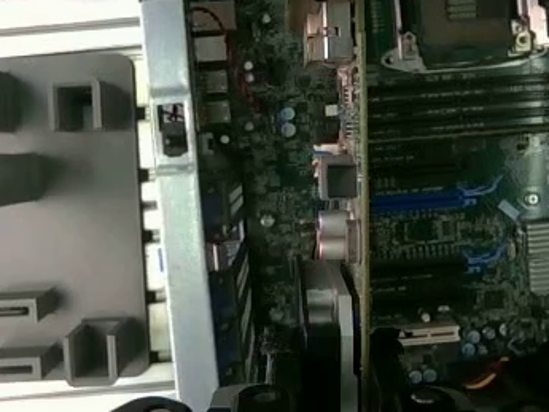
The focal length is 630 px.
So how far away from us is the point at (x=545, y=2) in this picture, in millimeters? It's roughly 369 mm from the lens.
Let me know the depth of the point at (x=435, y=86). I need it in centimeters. Somewhere near 38.0 cm.
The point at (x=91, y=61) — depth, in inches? 15.9 in or so.
